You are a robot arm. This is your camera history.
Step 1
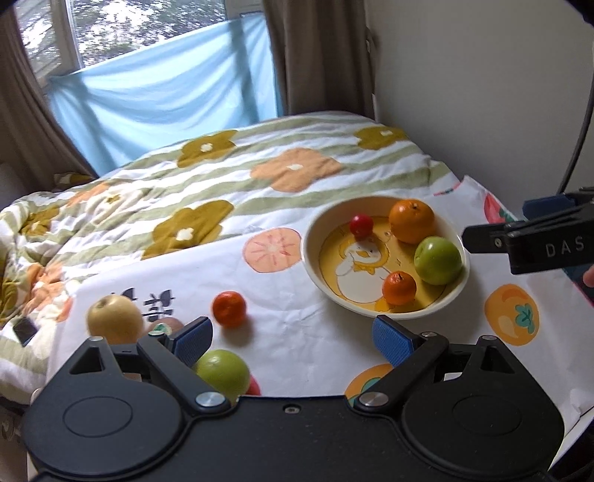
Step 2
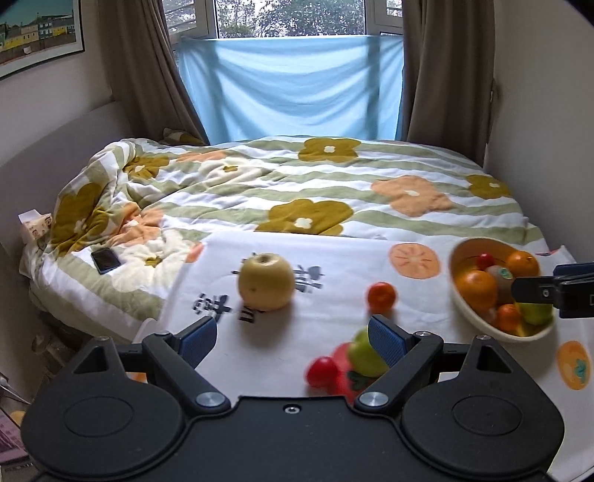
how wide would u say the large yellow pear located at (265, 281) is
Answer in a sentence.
The large yellow pear located at (265, 281) is approximately 0.069 m in width.

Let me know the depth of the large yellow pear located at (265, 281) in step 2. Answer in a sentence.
From the lens, the large yellow pear located at (265, 281) in step 2 is about 0.320 m away.

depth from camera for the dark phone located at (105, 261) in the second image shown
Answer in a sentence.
The distance between the lens and the dark phone located at (105, 261) in the second image shown is 0.734 m.

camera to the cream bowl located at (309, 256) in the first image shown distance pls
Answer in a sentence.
The distance from the camera to the cream bowl located at (309, 256) in the first image shown comes out to 0.313 m.

